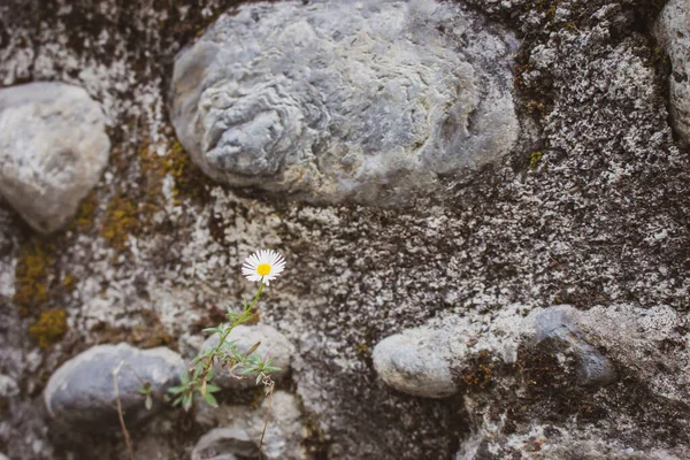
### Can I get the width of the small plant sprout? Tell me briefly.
Width-wise, the small plant sprout comes in at 3.5 cm.

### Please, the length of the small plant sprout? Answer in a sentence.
The longest side of the small plant sprout is approximately 7.5 cm.

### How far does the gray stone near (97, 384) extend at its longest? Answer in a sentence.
The length of the gray stone near (97, 384) is about 6.6 cm.

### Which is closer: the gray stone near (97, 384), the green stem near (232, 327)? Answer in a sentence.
Comparing the gray stone near (97, 384) with the green stem near (232, 327), the nearer to the camera is the green stem.

